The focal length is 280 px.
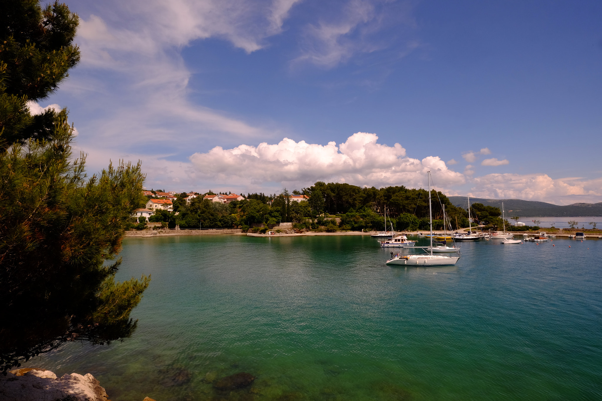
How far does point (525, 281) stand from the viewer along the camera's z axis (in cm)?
2753

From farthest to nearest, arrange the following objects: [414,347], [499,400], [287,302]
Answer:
[287,302], [414,347], [499,400]

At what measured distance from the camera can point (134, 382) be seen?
11.4m

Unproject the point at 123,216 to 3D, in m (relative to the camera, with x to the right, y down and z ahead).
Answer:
(-3.99, 0.36, 6.29)

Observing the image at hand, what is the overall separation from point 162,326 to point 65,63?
624 inches

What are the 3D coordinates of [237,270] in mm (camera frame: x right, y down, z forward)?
(-7755, 8528, 34344)

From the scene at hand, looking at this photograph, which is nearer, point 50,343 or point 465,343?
point 50,343

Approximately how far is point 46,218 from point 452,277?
32927 millimetres

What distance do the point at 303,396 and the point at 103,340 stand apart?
717cm

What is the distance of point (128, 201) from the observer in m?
6.27

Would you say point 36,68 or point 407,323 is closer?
point 36,68

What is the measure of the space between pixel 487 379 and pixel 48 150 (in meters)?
16.4

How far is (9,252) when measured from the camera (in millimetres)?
4730

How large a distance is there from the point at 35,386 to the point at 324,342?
11.6m

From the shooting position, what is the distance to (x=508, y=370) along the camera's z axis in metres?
12.3

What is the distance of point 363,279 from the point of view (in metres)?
29.0

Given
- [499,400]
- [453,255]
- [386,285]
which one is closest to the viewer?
[499,400]

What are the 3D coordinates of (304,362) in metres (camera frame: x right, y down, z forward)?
(0.16, 7.53, 13.02)

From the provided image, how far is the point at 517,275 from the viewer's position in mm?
29734

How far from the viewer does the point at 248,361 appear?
13164 mm

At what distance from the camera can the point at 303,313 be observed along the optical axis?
776 inches

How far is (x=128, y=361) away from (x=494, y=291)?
27.3 m

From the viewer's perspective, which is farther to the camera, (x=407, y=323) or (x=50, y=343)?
(x=407, y=323)
